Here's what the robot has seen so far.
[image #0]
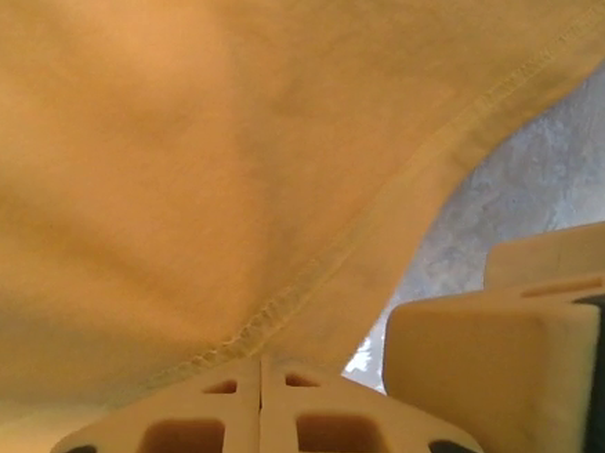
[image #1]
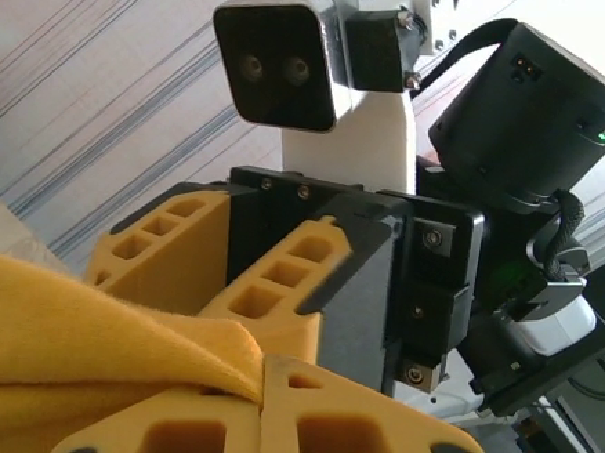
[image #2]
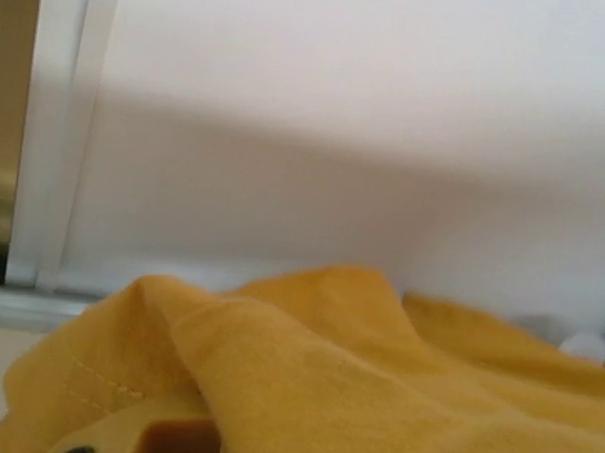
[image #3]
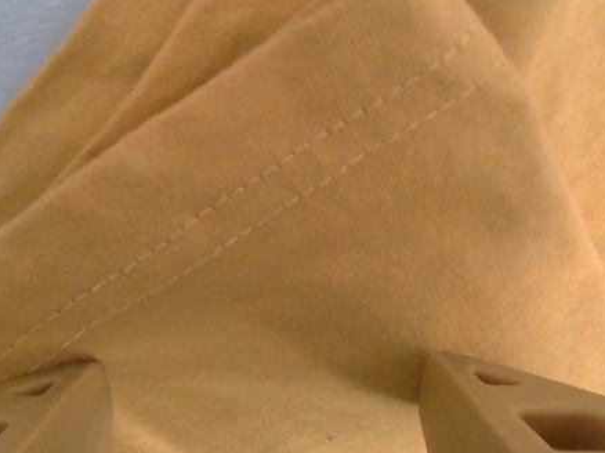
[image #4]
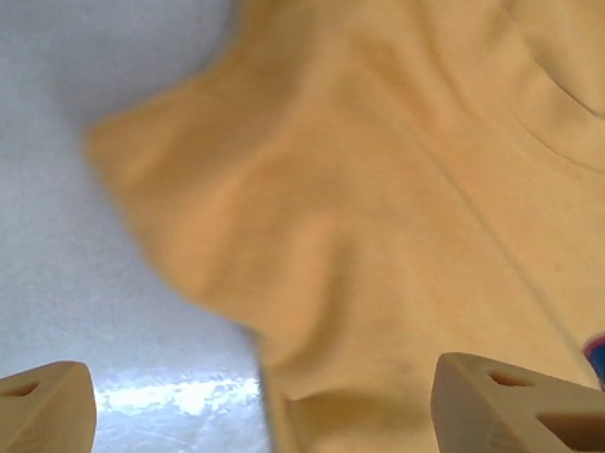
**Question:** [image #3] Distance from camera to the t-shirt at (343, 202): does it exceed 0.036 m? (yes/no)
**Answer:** Yes.

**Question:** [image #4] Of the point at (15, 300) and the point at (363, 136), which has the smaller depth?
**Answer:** The point at (15, 300), it seems.

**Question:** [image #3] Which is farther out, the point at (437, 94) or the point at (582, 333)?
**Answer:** Looks like the point at (582, 333).

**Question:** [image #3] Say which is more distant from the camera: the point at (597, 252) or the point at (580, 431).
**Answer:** It's the point at (597, 252).

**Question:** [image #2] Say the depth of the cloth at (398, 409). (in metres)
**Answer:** Its depth is about 0.074 m.

